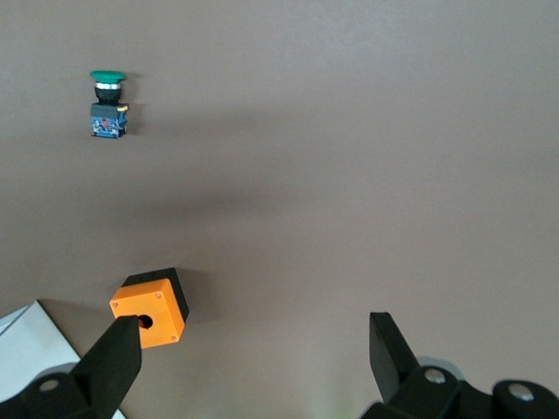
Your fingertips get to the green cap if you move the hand 190 mm left, 143 mm up and 305 mm forward.
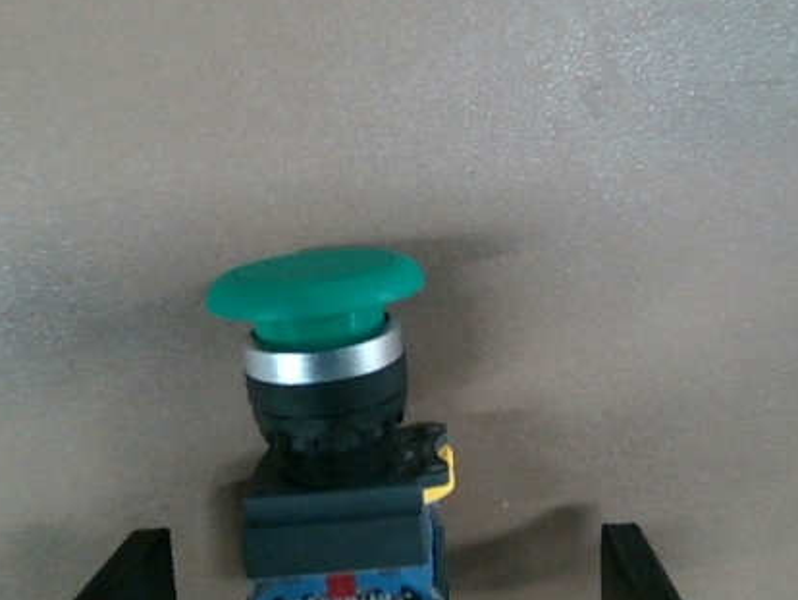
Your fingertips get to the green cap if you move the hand 11 mm left, 59 mm up and 31 mm back.
